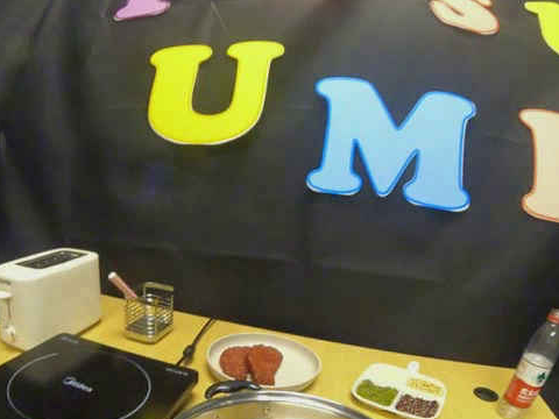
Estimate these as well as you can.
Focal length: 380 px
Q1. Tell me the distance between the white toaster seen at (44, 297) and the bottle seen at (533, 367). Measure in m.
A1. 0.85m

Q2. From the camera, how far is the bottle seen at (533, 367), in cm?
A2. 47cm

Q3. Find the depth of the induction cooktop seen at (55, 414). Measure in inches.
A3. 12in

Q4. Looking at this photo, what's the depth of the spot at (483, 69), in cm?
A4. 77cm

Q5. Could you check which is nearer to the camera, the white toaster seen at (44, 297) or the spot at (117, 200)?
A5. the white toaster seen at (44, 297)

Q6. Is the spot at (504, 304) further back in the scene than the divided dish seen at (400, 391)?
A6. yes

